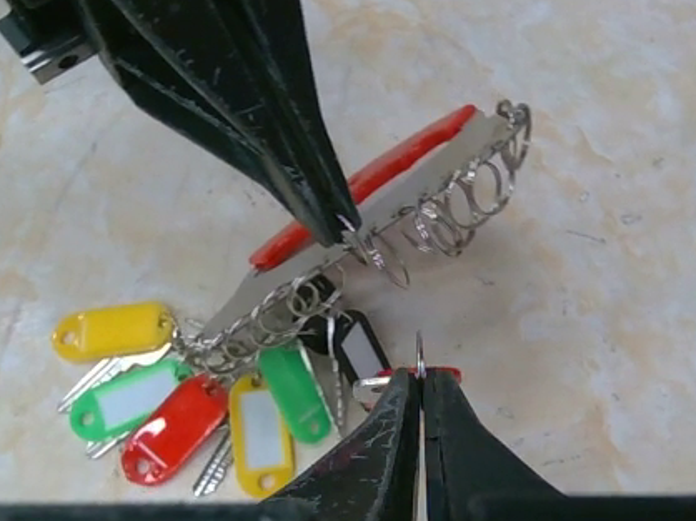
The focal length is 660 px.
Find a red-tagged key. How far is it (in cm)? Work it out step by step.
Position in the image: (165, 441)
Edge pixels: (129, 478), (219, 384)
Size in pixels = sqrt((219 - 129)^2 + (478 - 384)^2) = 130 px
Real size: about 4.7 cm
Depth = focal length * real size / size in pixels = 660 * 4.7 / 130 = 23.9 cm
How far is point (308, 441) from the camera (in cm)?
25.5
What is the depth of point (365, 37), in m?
0.34
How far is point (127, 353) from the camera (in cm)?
25.9
